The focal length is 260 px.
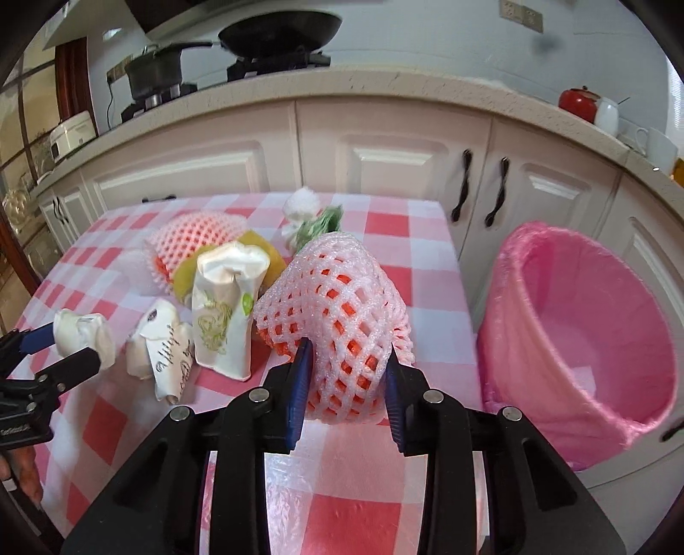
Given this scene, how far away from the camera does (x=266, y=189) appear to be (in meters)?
0.436

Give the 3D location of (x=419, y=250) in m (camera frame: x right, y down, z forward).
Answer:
(0.088, -0.037, 0.297)

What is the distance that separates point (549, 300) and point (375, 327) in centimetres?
30.3

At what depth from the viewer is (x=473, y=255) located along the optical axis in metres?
0.455

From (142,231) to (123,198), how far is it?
287 mm

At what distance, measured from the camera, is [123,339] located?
0.674ft

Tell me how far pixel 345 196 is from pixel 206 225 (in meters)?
0.233

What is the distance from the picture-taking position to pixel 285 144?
0.370 metres

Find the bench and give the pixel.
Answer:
(385, 512)

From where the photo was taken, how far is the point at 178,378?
0.517 feet

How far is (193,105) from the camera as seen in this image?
0.301 meters

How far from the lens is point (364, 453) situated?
0.482ft

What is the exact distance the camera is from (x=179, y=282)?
18.0 cm

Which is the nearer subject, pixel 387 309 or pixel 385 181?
pixel 387 309

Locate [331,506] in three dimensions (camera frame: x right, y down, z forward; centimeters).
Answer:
(-0.8, 14.1, 12.0)

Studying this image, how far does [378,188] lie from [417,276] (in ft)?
0.655

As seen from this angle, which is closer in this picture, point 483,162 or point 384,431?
point 384,431

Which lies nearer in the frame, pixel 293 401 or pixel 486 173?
pixel 293 401
